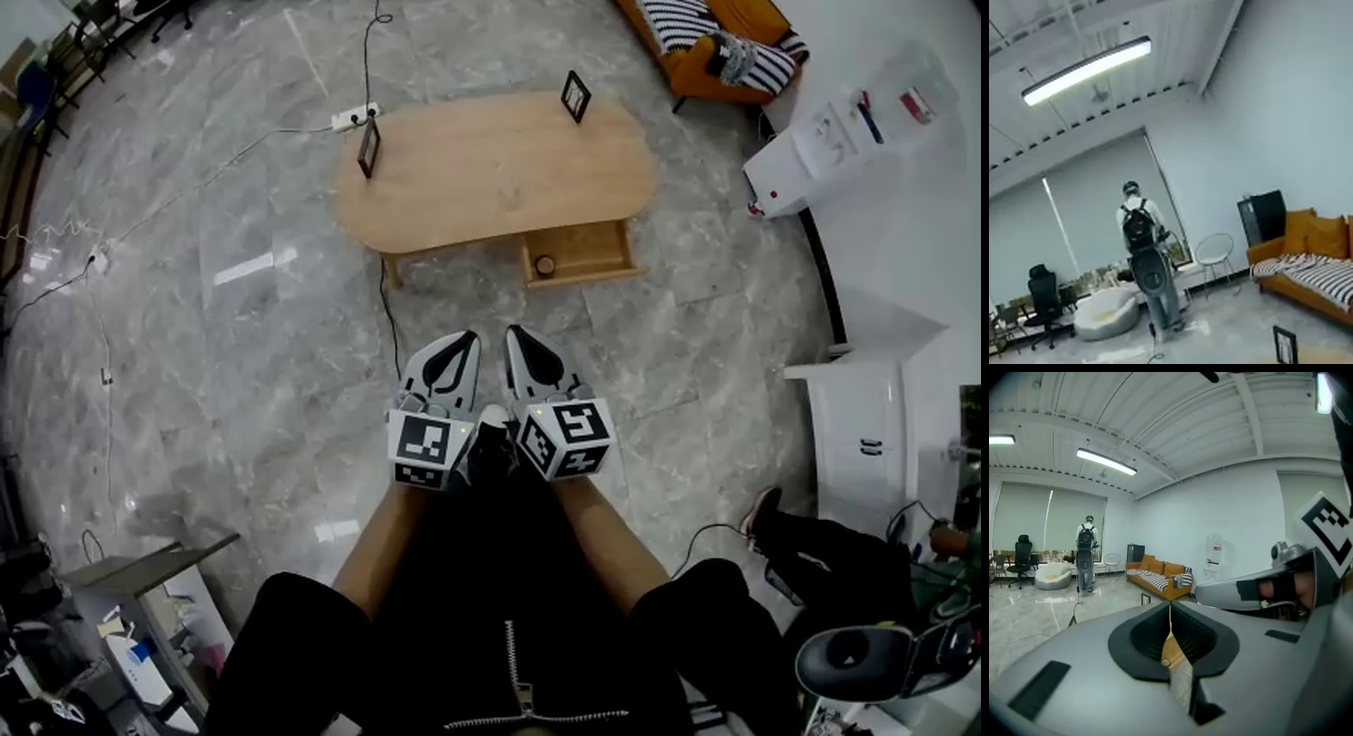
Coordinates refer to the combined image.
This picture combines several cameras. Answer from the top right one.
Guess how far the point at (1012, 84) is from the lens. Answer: 2.11 m
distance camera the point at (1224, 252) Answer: 3.51 m
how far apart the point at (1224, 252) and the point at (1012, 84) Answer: 3.24 m
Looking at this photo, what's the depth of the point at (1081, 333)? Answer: 2.52 m
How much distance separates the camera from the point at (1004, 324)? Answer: 2.77 m
